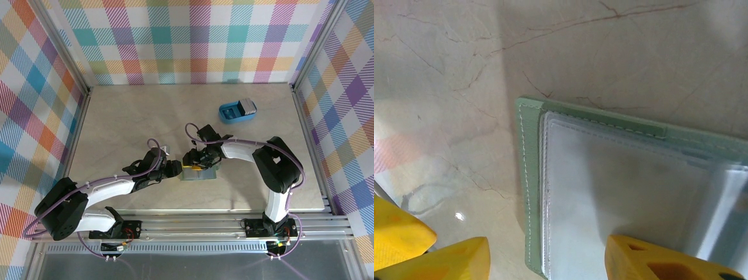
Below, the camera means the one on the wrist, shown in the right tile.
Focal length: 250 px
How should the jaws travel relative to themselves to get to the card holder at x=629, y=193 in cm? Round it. Right 3 centimetres, then up 3 centimetres, then forward 0 centimetres
